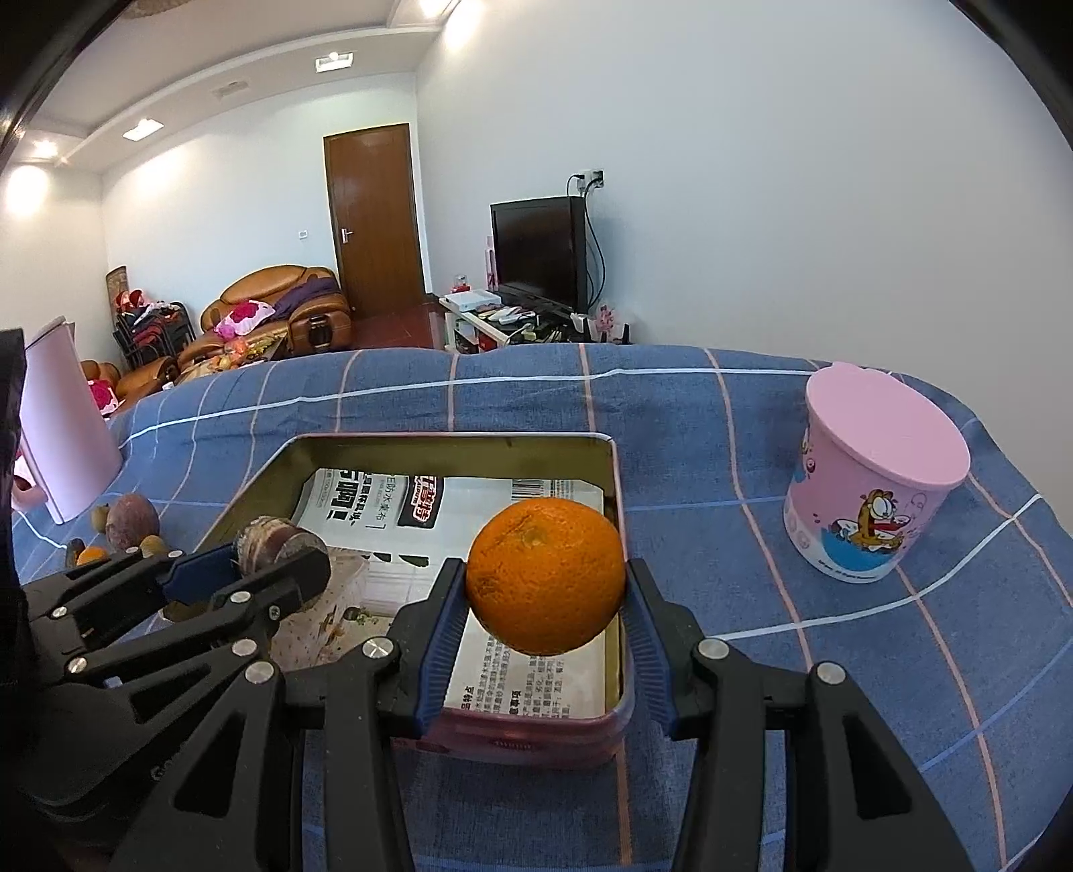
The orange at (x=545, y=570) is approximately 4.1cm in width.
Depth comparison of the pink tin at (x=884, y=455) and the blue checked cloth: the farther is the blue checked cloth.
